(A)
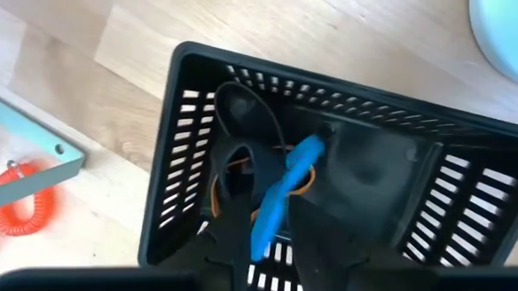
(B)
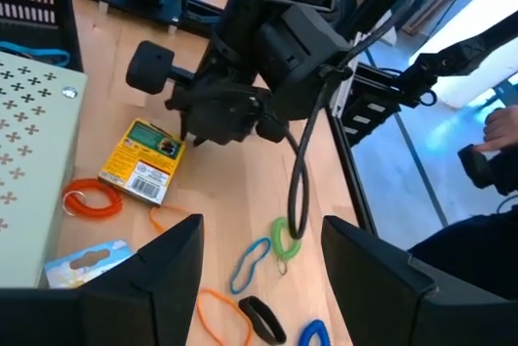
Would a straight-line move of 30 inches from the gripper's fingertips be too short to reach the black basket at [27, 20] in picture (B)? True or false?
false
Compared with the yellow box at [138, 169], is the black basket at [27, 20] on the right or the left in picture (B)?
left
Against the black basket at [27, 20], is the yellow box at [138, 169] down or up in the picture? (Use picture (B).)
down
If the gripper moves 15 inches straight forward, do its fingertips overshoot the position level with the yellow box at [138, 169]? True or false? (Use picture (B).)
true
